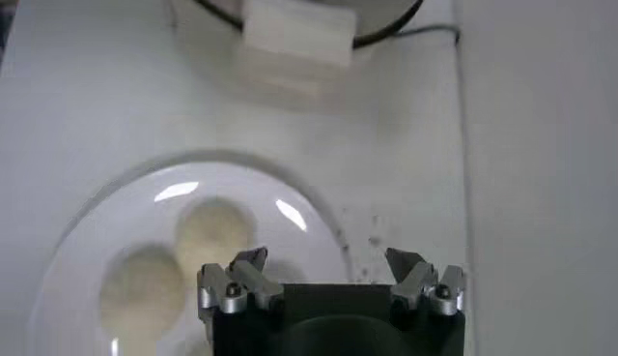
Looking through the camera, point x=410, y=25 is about 48.2 centimetres away.
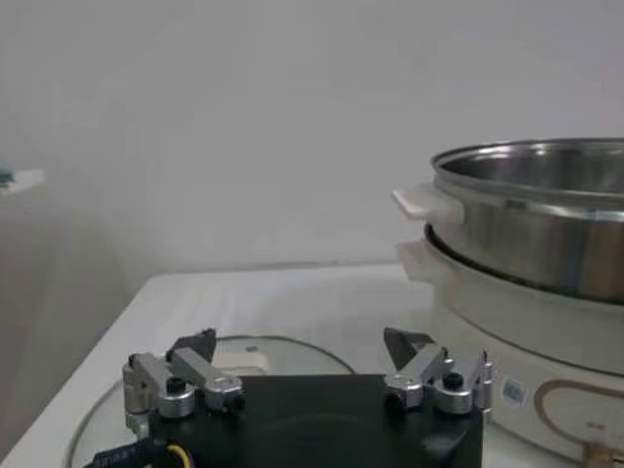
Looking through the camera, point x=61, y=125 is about 66.6 centimetres away.
